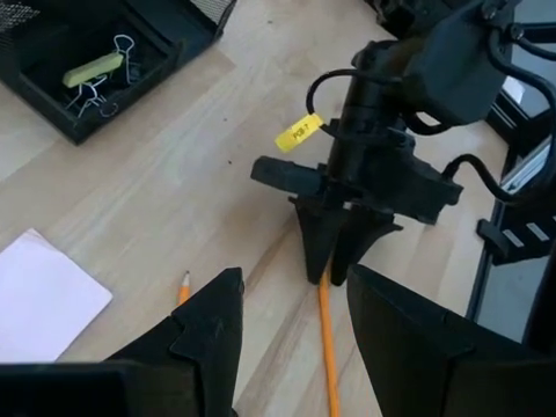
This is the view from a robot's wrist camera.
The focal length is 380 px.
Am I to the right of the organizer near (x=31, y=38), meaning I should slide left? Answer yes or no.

Yes.

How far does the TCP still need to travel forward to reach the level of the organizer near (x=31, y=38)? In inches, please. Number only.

6.9

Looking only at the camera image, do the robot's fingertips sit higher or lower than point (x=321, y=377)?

Higher.

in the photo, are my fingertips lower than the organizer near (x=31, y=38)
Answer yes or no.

Yes.

